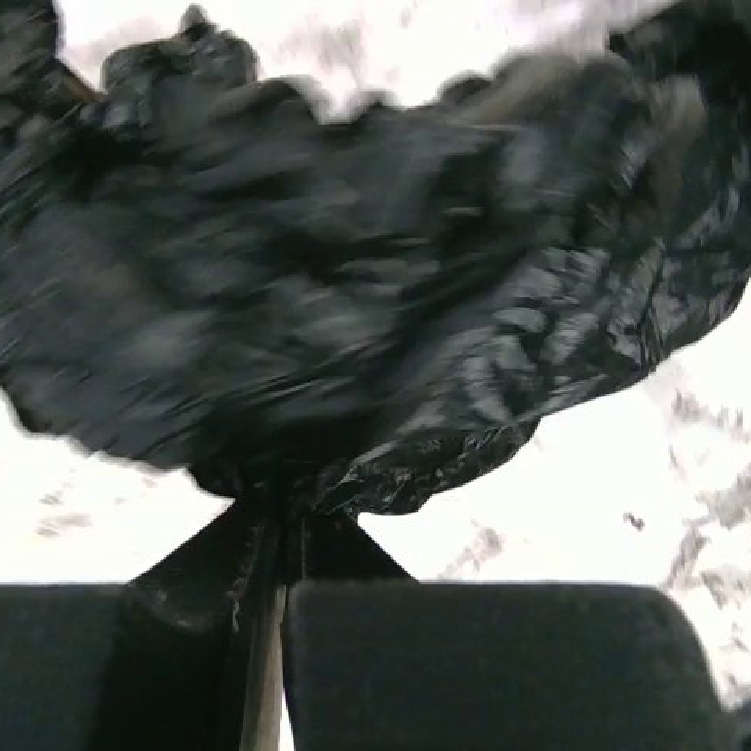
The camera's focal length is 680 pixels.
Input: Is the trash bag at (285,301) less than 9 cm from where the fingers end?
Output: Yes
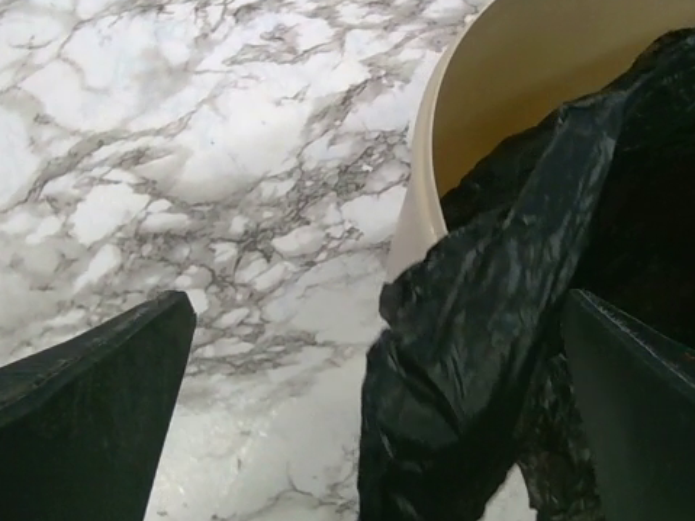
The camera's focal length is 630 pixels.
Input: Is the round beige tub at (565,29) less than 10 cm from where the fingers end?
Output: No
